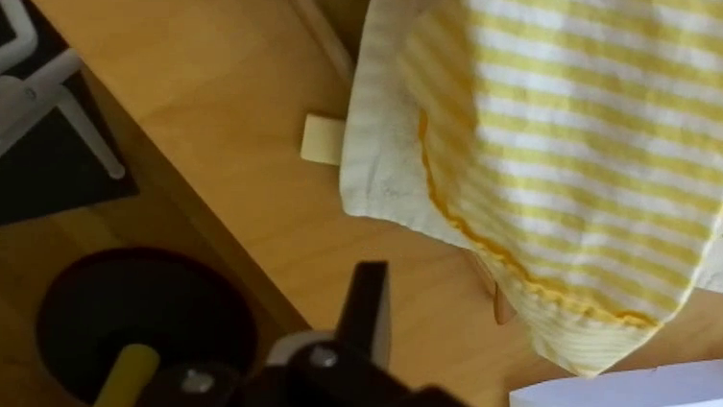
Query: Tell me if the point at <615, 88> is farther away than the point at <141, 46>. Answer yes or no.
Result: no
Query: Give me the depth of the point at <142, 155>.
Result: 1106 millimetres
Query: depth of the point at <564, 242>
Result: 202 millimetres
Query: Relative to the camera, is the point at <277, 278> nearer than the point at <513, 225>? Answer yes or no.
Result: no
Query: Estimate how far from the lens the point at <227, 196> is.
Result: 297 millimetres
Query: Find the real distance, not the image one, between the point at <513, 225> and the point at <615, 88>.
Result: 50 millimetres
